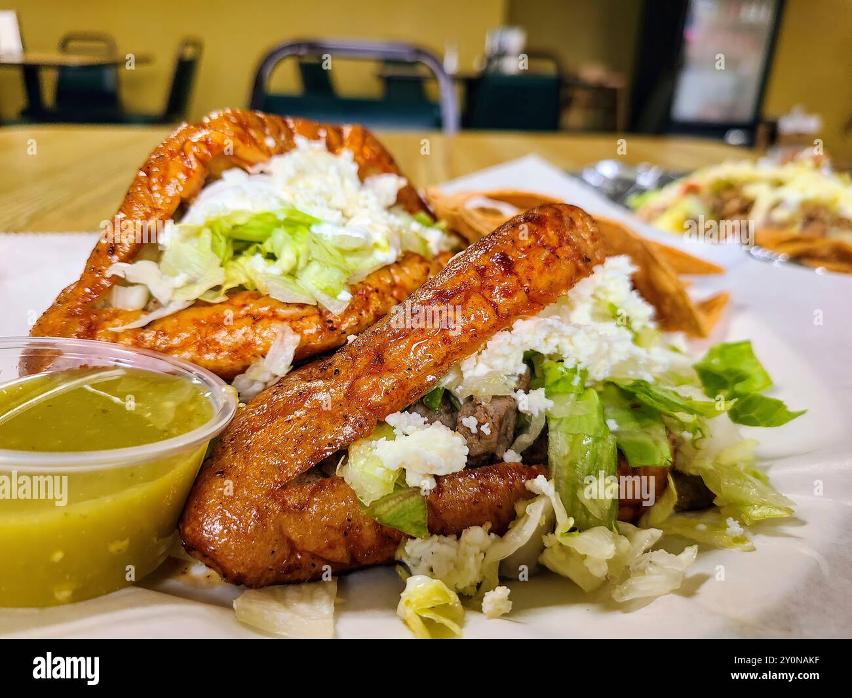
Range to the metal chair frame near (365, 54) in m? Answer in a sentence. Answer: The camera sees the metal chair frame near (365, 54) at a depth of 1.80 meters.
